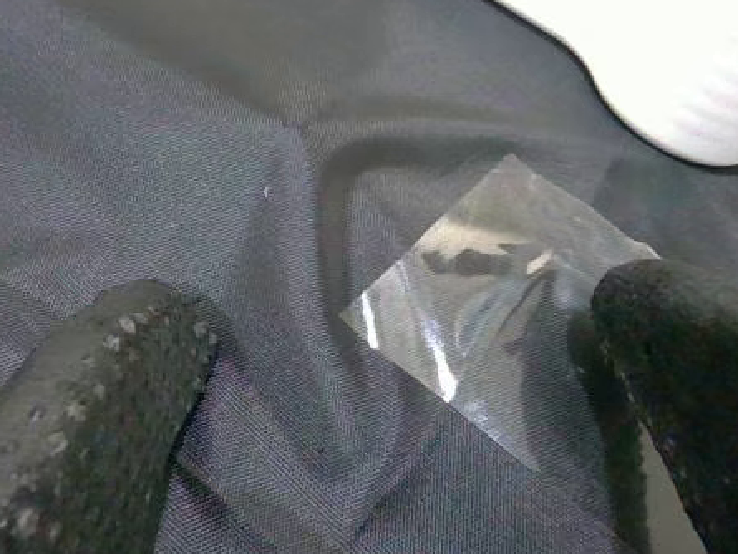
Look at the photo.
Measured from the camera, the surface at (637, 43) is 15 centimeters away.
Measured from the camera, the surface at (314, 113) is 12 centimeters away.
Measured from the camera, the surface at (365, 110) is 12 centimeters away.
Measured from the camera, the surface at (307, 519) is 9 centimeters away.
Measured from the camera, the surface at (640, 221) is 13 centimeters away.
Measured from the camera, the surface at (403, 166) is 12 centimeters away.
